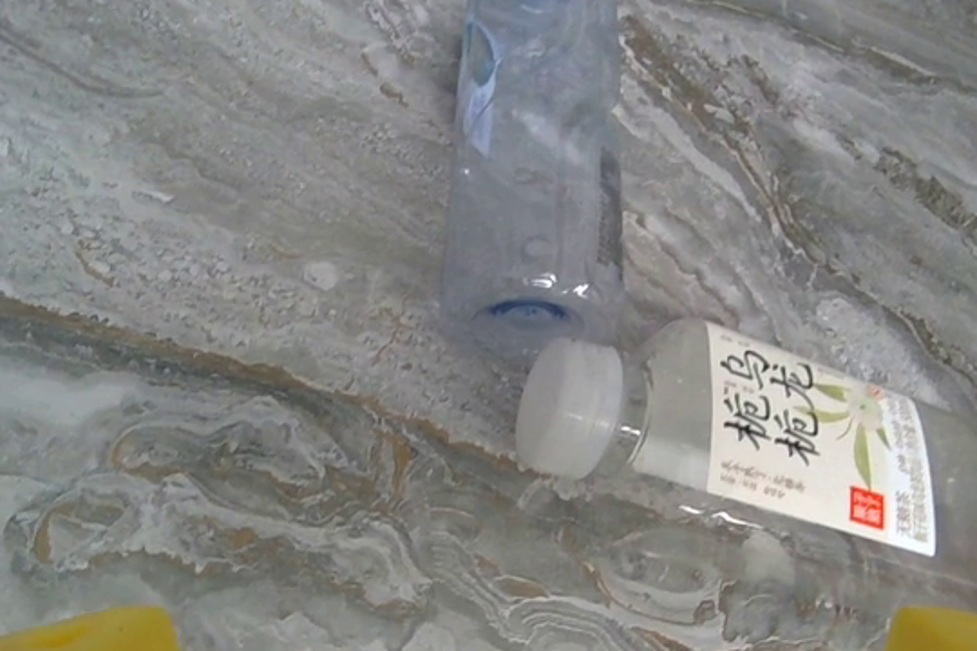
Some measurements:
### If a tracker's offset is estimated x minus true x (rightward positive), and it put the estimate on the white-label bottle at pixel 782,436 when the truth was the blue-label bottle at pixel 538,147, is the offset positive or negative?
positive

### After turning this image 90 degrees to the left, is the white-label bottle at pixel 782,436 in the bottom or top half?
top

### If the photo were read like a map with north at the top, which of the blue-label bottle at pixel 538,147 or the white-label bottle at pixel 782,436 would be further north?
the blue-label bottle

